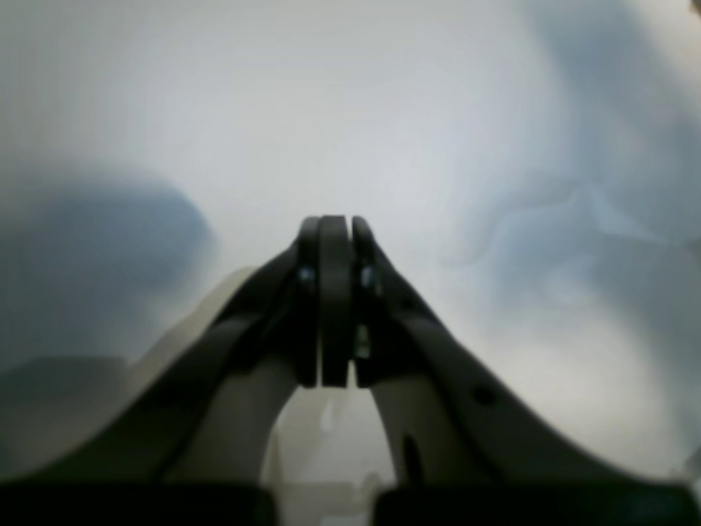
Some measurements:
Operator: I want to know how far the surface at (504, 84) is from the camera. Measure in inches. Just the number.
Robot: 6.9
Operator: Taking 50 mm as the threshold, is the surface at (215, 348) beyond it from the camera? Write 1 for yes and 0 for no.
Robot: 1
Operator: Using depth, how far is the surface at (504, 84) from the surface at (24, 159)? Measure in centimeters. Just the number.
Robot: 19.9
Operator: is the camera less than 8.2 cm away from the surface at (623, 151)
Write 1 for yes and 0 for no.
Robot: 0
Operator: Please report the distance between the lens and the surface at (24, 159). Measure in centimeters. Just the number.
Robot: 14.7
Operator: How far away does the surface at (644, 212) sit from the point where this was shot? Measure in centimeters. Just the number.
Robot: 18.1
